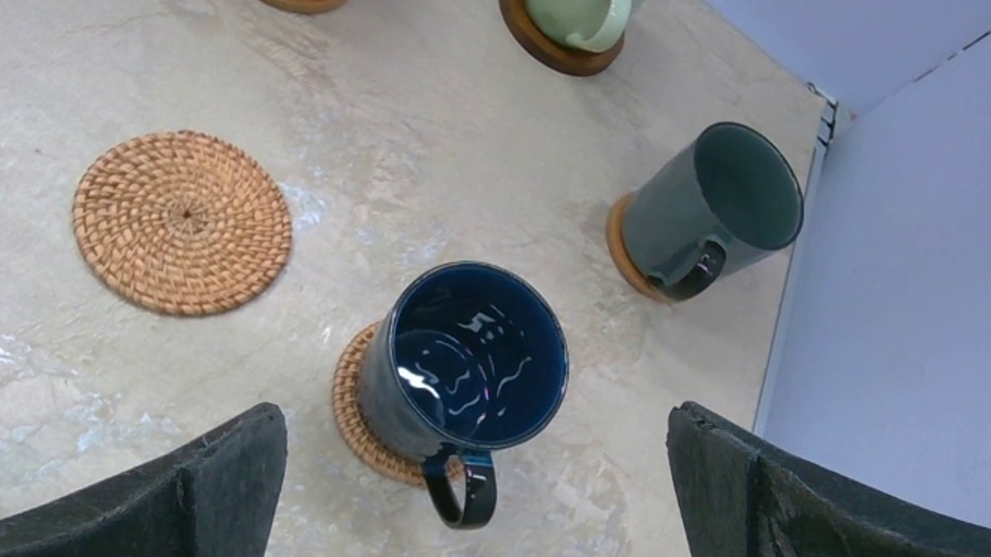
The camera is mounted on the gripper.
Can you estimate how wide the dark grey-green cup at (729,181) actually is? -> 8.3 cm
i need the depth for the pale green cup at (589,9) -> Maybe 45.2 cm.
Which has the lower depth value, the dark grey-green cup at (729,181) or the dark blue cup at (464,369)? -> The dark blue cup, I think.
